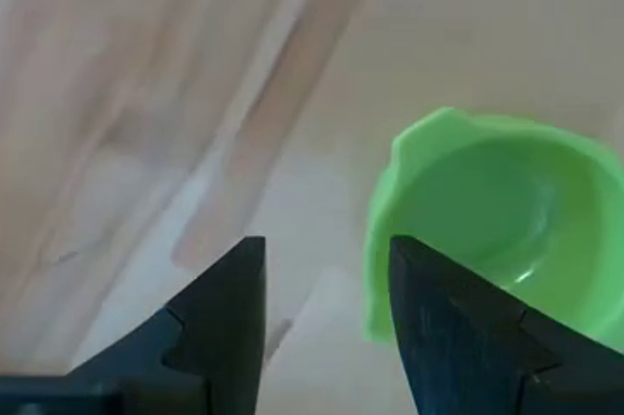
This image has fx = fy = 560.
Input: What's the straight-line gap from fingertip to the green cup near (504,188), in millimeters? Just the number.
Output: 65
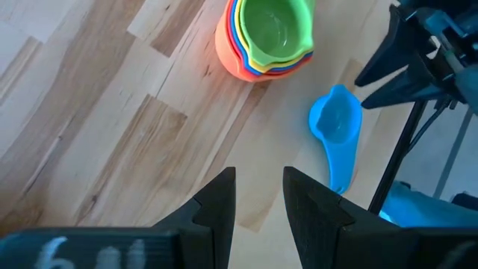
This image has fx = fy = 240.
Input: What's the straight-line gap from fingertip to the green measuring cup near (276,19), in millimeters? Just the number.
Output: 173
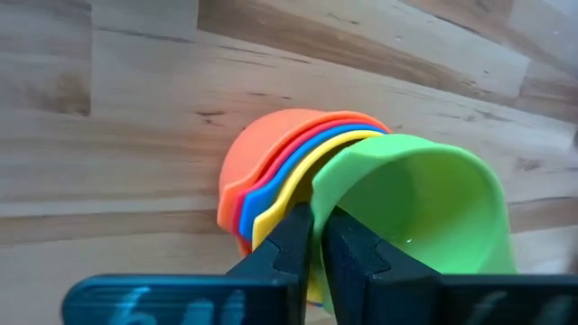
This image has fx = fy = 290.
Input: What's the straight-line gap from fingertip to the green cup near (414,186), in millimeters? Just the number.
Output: 43
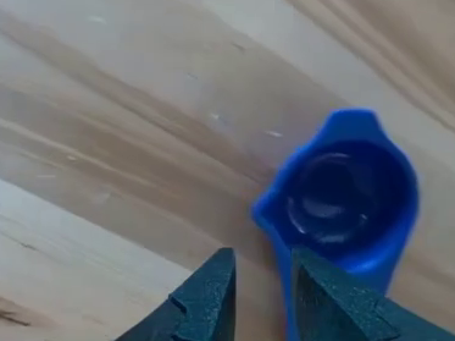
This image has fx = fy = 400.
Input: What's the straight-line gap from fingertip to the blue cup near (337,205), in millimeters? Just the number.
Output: 55
